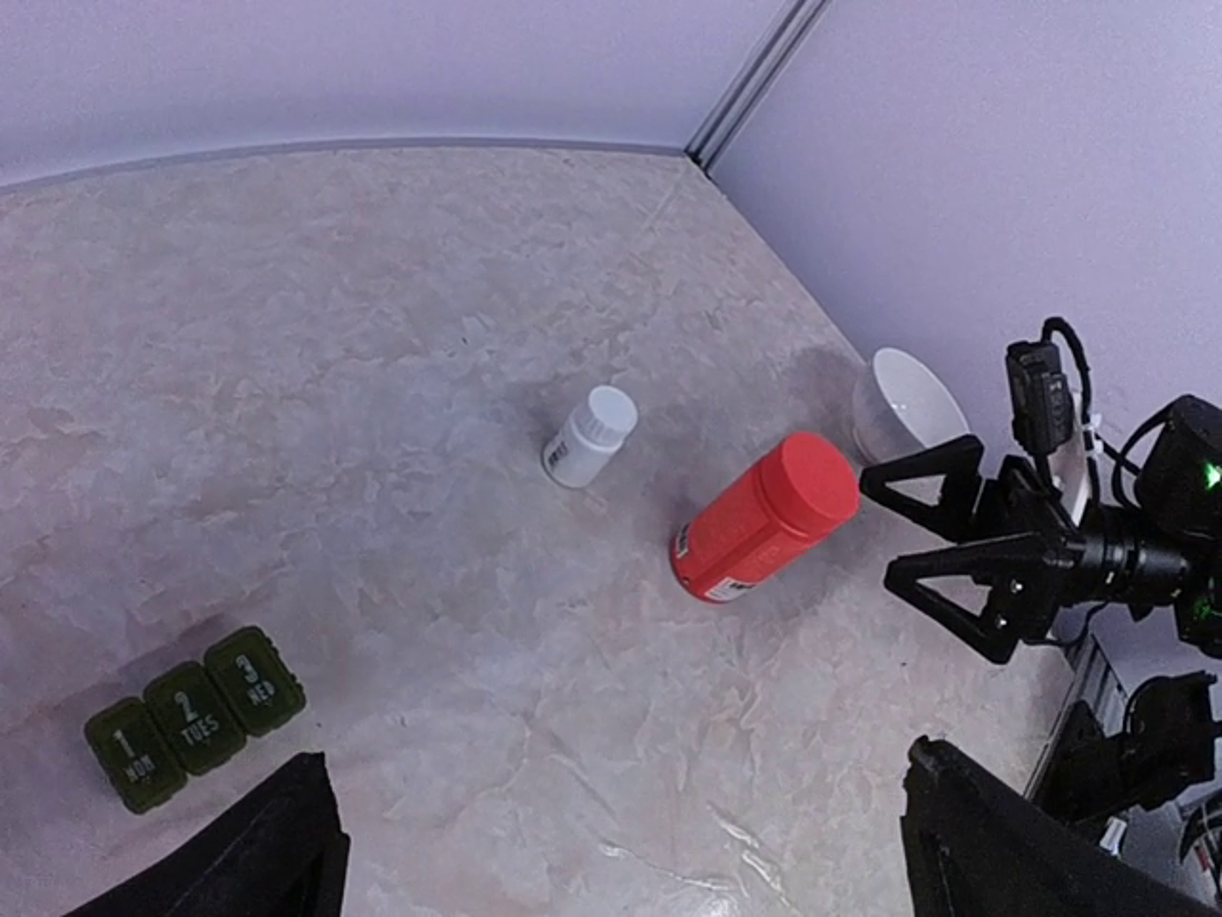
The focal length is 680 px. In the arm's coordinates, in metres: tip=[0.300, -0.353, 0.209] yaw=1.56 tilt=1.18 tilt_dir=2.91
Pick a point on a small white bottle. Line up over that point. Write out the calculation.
Small white bottle: pixel (600, 421)
Spot straight below the gripper: (398, 857)
Offset right in the image ≈ 0.064 m
Offset up in the image ≈ 0.211 m
Image right, in the arm's axes = (cos(yaw), sin(yaw)) = (cos(1.56), sin(1.56)) = (0.011, 1.000)
Image up, in the arm's axes = (-sin(yaw), cos(yaw)) = (-1.000, 0.011)
Move = offset right × image right + offset up × image up = 0.064 × (0.011, 1.000) + 0.211 × (-1.000, 0.011) = (-0.210, 0.066) m
Target = tip + move = (0.300, -0.353) + (-0.210, 0.066) = (0.090, -0.287) m
Length of the move = √((-0.210)² + 0.066²) = 0.220 m
Already lined up (within 0.02 m)? 0.220 ≥ 0.02, so no
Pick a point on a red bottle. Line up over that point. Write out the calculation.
Red bottle: pixel (795, 495)
Spot straight below the gripper: (398, 857)
Offset right in the image ≈ 0.143 m
Offset up in the image ≈ 0.158 m
Image right, in the arm's axes = (cos(yaw), sin(yaw)) = (cos(1.56), sin(1.56)) = (0.011, 1.000)
Image up, in the arm's axes = (-sin(yaw), cos(yaw)) = (-1.000, 0.011)
Move = offset right × image right + offset up × image up = 0.143 × (0.011, 1.000) + 0.158 × (-1.000, 0.011) = (-0.156, 0.145) m
Target = tip + move = (0.300, -0.353) + (-0.156, 0.145) = (0.144, -0.208) m
Length of the move = √((-0.156)² + 0.145²) = 0.213 m
Already lined up (within 0.02 m)? 0.213 ≥ 0.02, so no
